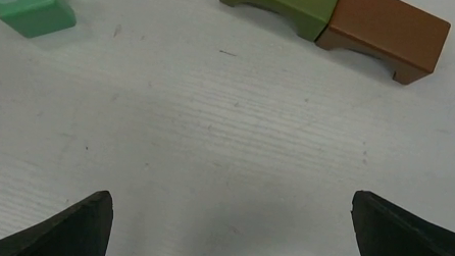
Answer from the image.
Query: Does aligning the hand with the brown block involve moving right?
Result: Yes
Query: Please tell me the depth of the brown block as seen from the camera. In centimetres, please.
Result: 20.0
